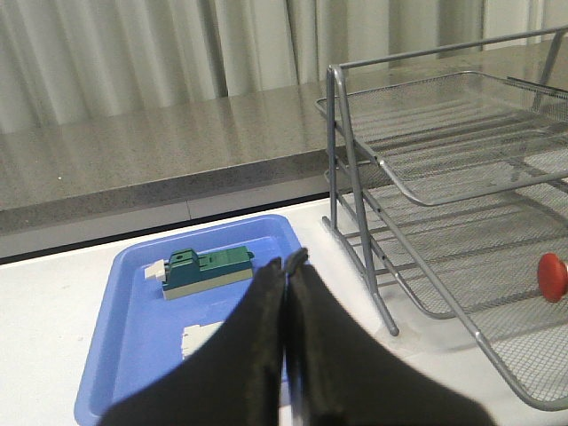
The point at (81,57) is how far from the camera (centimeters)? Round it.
118 centimeters
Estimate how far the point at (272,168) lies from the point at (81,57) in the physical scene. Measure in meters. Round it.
0.75 meters
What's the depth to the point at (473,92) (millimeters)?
676 millimeters
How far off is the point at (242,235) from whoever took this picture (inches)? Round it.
27 inches
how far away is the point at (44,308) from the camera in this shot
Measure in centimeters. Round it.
60 centimeters
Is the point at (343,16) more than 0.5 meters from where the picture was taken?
Yes
